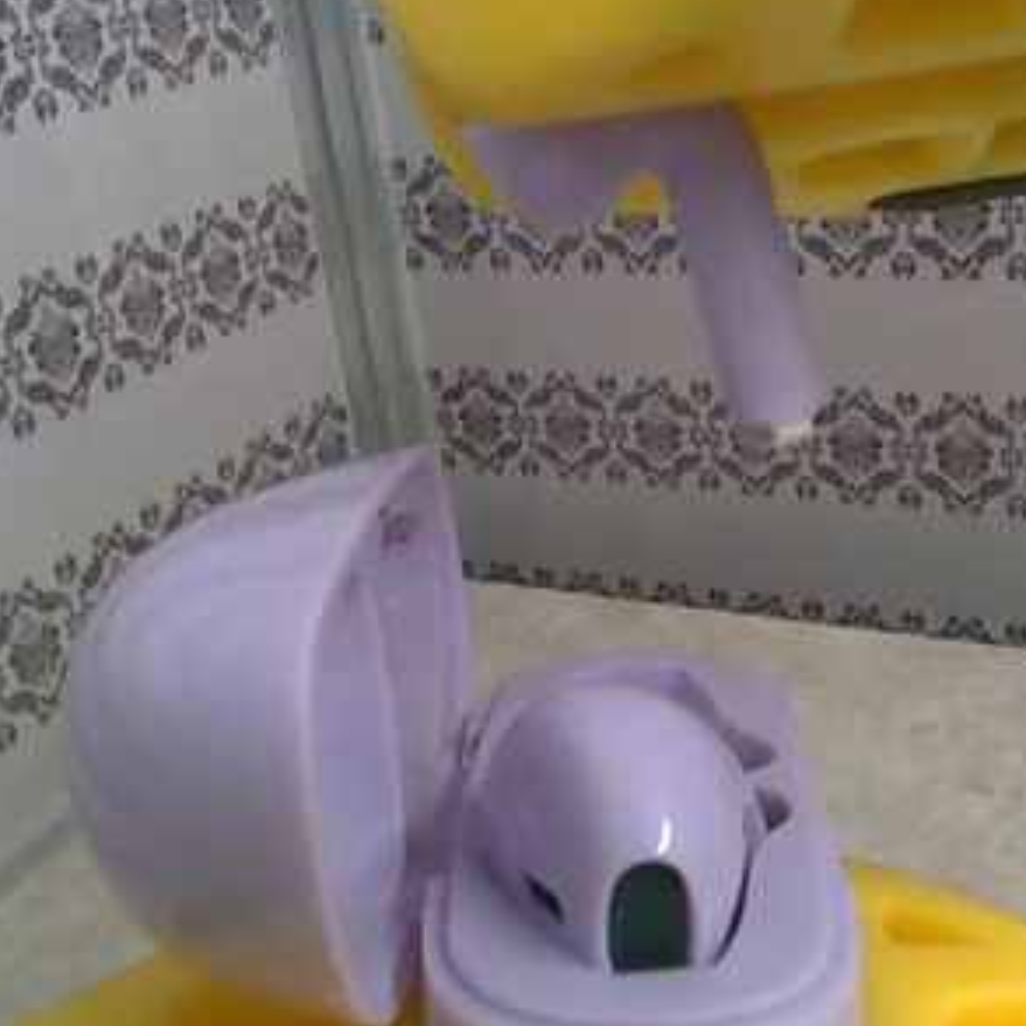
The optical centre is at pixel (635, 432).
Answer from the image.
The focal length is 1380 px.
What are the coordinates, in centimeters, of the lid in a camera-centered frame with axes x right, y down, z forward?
(-1.5, 1.0, 5.7)

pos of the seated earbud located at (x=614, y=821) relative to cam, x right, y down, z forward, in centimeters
(-0.1, 1.7, 5.9)

